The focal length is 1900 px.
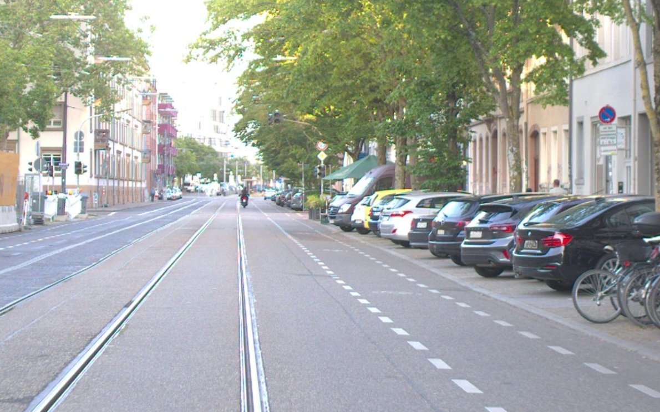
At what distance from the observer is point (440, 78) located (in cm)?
5308

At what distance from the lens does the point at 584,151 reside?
205 ft

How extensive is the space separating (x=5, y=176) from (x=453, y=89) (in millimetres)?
24446

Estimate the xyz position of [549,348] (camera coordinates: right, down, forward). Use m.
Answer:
(2.20, 1.41, 19.10)

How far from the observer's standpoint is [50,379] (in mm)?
15043

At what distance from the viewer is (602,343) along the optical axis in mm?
20215

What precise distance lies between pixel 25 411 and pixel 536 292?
1785 cm

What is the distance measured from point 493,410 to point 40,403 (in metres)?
3.18

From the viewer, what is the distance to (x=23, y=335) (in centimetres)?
1942

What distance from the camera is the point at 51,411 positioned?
510 inches

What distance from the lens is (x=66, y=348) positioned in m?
17.9

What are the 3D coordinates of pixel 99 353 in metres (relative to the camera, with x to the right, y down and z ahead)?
(-2.14, 1.36, 17.57)

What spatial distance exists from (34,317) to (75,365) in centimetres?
619

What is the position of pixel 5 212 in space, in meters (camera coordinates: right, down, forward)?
(-11.19, 0.24, 65.18)

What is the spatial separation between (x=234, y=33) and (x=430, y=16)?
2074cm

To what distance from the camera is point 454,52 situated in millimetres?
44692

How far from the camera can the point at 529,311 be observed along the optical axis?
83.8 feet
